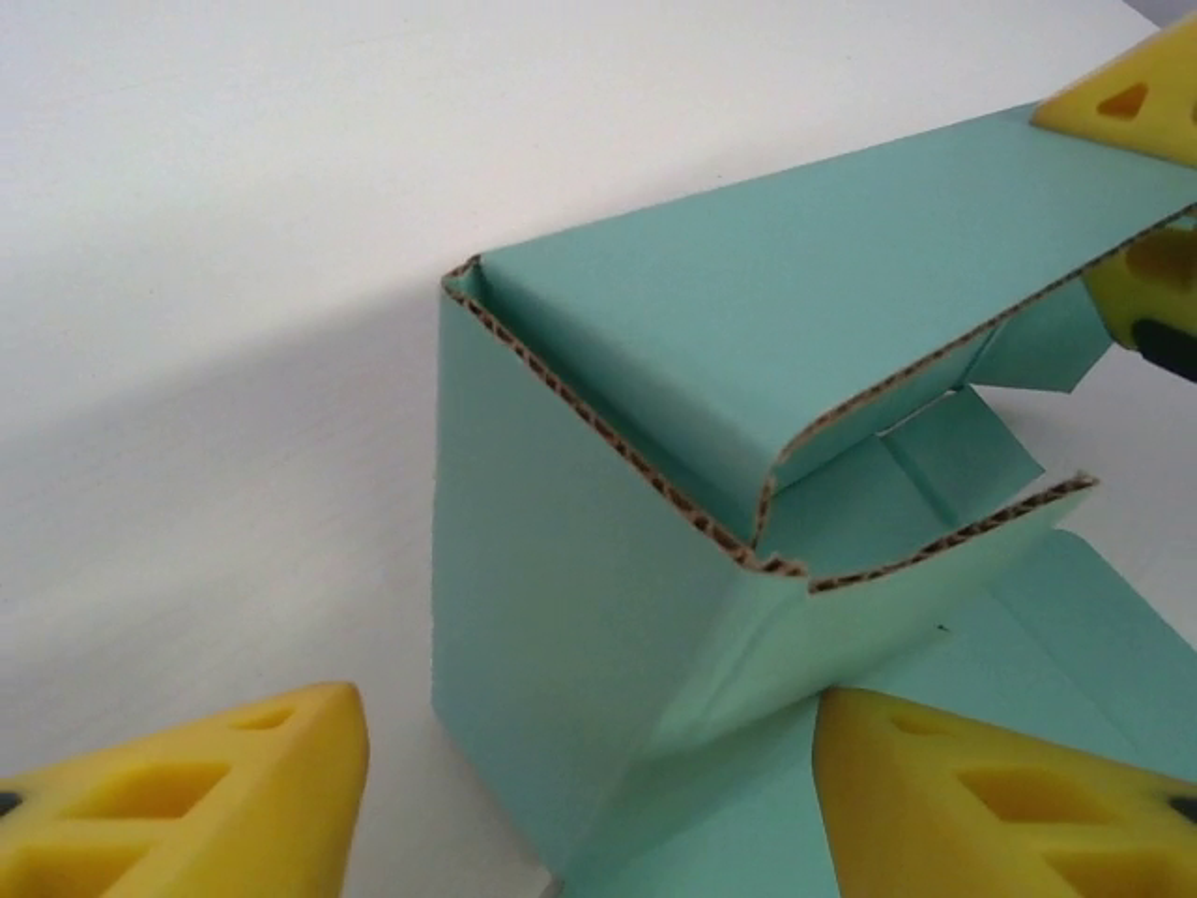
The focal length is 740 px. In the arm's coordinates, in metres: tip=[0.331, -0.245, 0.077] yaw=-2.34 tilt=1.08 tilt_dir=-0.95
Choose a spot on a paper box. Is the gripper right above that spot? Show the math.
Paper box: pixel (730, 476)
Spot straight below the gripper: (607, 721)
Offset right in the image ≈ -0.006 m, after correcting for the viewing angle (in raw pixels, the point is right of the landing spot)
Offset up in the image ≈ 0.009 m
Image right, in the arm's axes = (cos(yaw), sin(yaw)) = (cos(-2.34), sin(-2.34)) = (-0.696, -0.718)
Image up, in the arm's axes = (-sin(yaw), cos(yaw)) = (0.718, -0.696)
Move = offset right * image right + offset up * image up = -0.006 * (-0.696, -0.718) + 0.009 * (0.718, -0.696) = (0.011, -0.002) m
Target = tip + move = (0.331, -0.245) + (0.011, -0.002) = (0.342, -0.247) m
Length of the move = sqrt(0.011^2 + (-0.002)^2) = 0.011 m
Lined up (within 0.02 m)? 0.011 < 0.02, so yes
